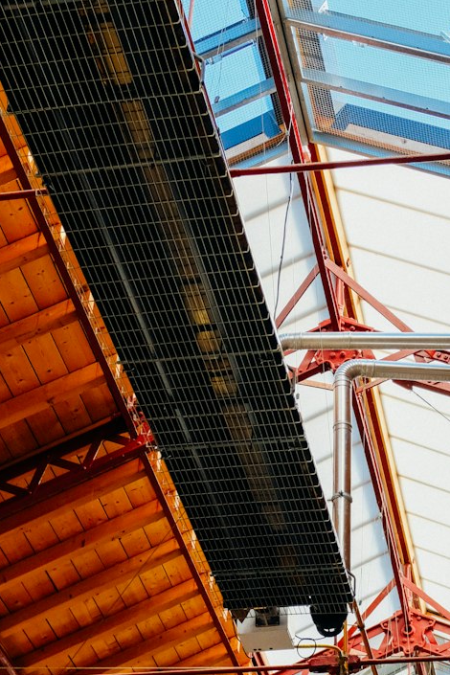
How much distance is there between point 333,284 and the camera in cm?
1656

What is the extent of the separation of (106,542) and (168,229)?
26.6ft

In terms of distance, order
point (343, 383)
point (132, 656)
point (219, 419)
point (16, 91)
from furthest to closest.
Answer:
point (132, 656) > point (343, 383) > point (219, 419) > point (16, 91)

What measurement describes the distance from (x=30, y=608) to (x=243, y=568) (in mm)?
5234

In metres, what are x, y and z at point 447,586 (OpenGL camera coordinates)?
(3.69, -4.12, -21.94)

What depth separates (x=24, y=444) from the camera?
15932 mm

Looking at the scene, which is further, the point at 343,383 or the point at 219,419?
the point at 343,383

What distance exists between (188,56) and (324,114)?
230 inches

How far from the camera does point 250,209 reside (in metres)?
15.4

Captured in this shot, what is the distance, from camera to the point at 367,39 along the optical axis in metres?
13.2

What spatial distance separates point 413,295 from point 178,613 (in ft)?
19.2

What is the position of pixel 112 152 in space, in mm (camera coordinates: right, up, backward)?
(-787, 1298, -9476)

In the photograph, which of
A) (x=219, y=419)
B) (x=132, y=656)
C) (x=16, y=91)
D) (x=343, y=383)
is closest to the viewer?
(x=16, y=91)

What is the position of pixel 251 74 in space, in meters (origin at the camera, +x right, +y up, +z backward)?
(0.29, 2.81, -14.34)

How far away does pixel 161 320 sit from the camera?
35.7ft

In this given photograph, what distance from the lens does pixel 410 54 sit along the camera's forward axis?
42.8 ft

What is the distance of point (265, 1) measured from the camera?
44.3ft

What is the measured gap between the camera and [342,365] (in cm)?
1501

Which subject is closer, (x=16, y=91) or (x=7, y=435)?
(x=16, y=91)

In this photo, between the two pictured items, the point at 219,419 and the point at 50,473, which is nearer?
the point at 219,419

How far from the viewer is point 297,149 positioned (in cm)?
1483

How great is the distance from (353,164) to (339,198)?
22.4 ft

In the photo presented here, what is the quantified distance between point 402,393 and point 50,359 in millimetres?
5171
